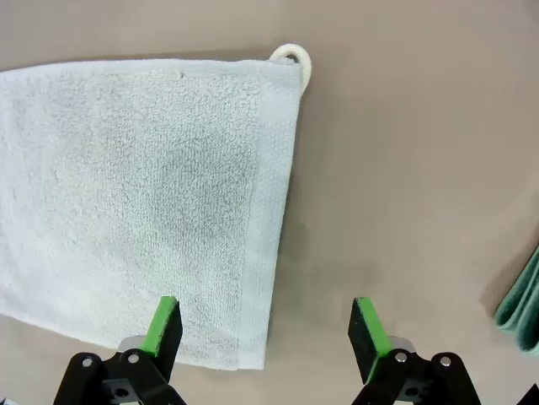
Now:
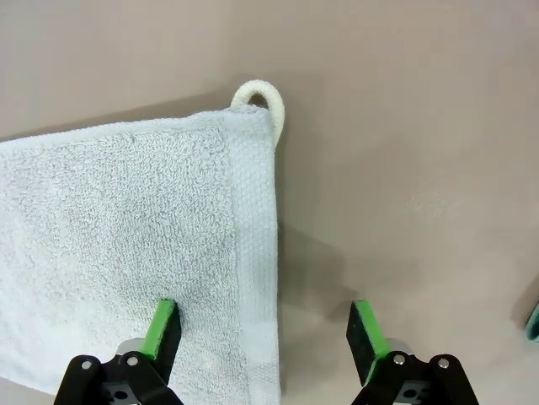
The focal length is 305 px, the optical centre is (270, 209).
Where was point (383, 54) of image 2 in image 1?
[393, 42]
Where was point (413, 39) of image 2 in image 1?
[418, 35]
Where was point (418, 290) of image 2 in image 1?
[400, 249]
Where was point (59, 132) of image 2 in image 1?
[112, 61]
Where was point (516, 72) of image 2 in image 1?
[502, 76]
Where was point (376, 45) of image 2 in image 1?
[388, 34]
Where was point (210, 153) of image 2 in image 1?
[247, 95]
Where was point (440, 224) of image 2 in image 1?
[425, 190]
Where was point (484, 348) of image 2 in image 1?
[455, 327]
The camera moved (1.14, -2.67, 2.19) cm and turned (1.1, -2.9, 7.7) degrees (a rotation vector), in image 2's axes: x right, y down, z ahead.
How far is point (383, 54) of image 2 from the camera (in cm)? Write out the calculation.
Same point in image 1: (393, 42)
Lens distortion: too large to triangulate
Depth by eye ≈ 9.9 cm
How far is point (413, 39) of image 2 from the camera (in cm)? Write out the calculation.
Same point in image 1: (418, 35)
Lens distortion: too large to triangulate
Depth by eye ≈ 9.6 cm
